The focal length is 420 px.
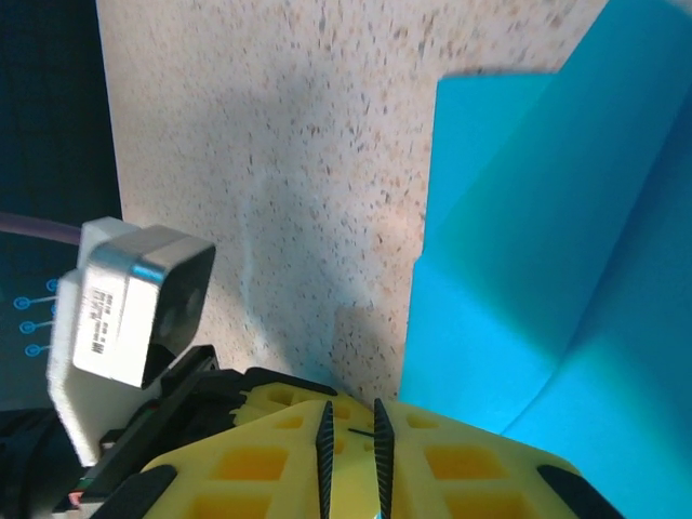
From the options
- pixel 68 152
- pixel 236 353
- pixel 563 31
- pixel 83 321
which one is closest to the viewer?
pixel 563 31

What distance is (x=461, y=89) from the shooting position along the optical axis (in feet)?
0.379

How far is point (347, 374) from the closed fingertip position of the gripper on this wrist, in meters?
0.093

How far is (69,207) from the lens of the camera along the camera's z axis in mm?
559

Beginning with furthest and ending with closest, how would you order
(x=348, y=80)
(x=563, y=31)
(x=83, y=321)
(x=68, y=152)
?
(x=68, y=152), (x=348, y=80), (x=83, y=321), (x=563, y=31)

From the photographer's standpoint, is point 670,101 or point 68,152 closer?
point 670,101

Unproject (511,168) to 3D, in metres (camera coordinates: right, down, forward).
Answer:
(0.042, -0.024, 0.108)

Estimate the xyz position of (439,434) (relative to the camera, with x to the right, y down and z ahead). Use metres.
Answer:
(0.016, 0.029, 0.073)

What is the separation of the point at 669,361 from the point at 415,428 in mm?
56

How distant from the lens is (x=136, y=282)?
0.386 feet

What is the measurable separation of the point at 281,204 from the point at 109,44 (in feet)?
1.308

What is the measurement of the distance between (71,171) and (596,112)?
620mm

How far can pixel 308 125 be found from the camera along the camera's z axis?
178mm

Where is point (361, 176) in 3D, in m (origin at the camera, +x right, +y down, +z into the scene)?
(0.005, -0.032, 0.155)

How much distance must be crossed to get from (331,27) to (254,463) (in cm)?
14.8

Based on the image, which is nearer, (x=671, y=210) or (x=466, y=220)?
(x=671, y=210)

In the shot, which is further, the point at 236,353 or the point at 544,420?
the point at 236,353

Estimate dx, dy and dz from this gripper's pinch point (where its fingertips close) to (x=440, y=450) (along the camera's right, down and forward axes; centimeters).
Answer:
(1.4, -0.4, -2.3)

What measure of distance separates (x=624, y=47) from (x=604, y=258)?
0.142 feet

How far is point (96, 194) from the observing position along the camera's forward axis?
22.42 inches

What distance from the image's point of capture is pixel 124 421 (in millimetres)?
149

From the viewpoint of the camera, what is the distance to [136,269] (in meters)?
0.118

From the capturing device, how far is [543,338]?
10.8 centimetres

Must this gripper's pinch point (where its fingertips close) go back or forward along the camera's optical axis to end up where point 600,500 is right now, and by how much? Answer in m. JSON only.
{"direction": "back", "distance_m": 0.039}

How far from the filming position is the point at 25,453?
15.4 centimetres

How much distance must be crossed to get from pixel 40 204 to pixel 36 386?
0.265 metres

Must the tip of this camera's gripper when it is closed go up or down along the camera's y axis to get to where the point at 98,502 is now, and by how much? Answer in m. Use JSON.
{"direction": "down", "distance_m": 0.031}
